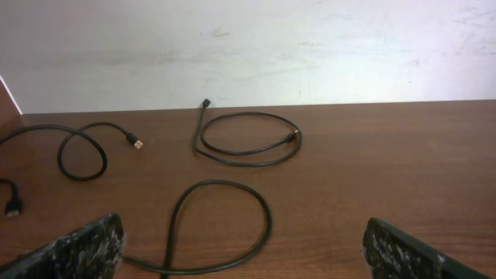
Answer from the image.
Q1. The plug at [132, 138]: still ahead of the fingertips after they advance 20 centimetres in the direction they face? Return a boolean.
A1. true

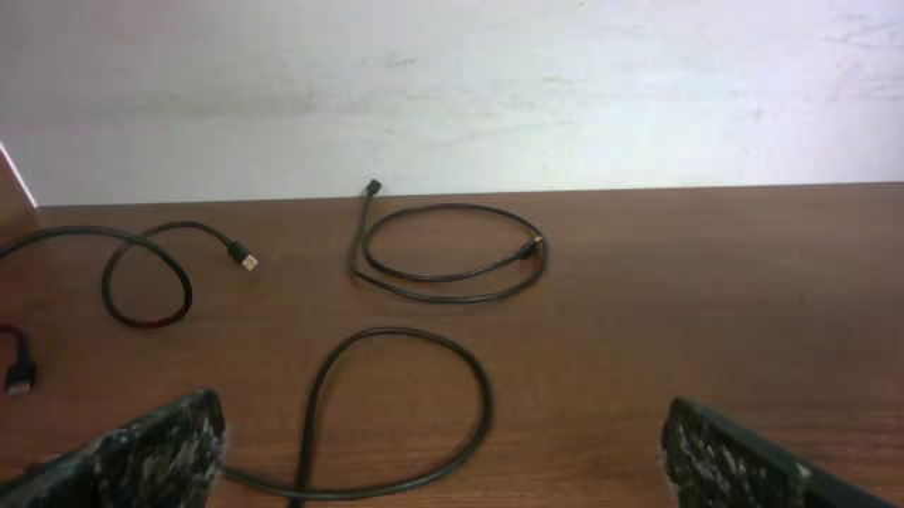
Q2. The plug at [240, 254]: still ahead of the fingertips after they advance 60 centimetres in the direction they face? Return a boolean.
A2. false

